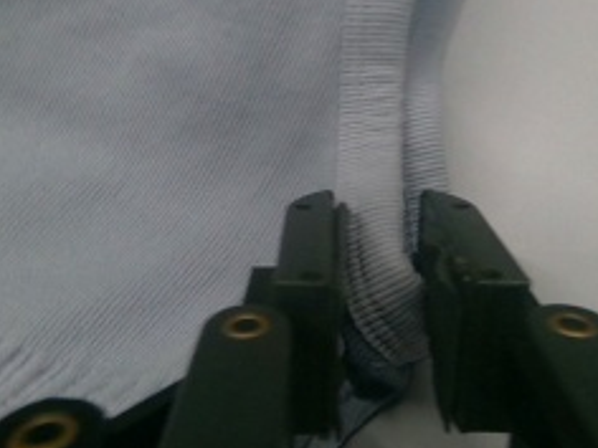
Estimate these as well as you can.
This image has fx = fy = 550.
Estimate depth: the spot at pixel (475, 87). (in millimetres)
approximately 140 millimetres
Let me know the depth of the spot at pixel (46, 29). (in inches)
approximately 6.0 inches
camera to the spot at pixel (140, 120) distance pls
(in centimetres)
approximately 13.7 centimetres
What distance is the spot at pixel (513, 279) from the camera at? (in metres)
approximately 0.071 metres
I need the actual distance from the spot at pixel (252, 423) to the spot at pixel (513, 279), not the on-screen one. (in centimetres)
approximately 3.8 centimetres
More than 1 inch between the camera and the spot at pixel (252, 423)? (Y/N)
Y
